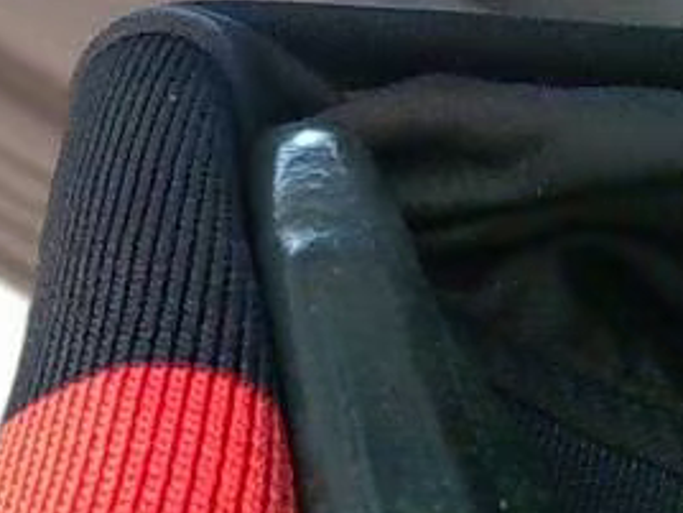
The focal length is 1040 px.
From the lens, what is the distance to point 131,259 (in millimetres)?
68

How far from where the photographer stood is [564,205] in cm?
10.4

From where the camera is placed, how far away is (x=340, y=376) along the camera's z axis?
63mm

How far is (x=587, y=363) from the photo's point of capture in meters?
0.108

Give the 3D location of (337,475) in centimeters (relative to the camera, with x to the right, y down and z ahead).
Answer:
(0.0, 1.2, 5.9)

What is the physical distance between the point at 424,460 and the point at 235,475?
0.035 ft

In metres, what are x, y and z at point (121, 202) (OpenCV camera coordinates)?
(-0.016, -0.004, 0.074)

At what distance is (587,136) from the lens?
0.338 ft

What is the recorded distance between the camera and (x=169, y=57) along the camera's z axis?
0.090 meters

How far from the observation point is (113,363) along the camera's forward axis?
0.062m

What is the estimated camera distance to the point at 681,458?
10.5cm

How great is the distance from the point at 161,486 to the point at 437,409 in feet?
0.054

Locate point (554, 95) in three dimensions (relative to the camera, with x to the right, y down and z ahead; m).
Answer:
(0.021, -0.016, 0.105)

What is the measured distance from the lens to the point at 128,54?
0.300 feet

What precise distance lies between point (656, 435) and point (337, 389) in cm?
5.4
